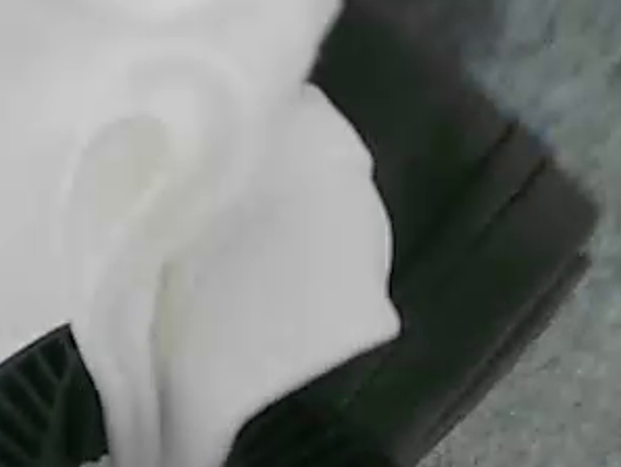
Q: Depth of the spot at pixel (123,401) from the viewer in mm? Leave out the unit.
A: 124
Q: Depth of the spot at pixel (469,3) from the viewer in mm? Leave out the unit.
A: 190
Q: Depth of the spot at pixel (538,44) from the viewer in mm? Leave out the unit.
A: 193
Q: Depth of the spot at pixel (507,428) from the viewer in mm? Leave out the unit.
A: 218
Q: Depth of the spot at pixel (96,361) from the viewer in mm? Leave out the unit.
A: 123
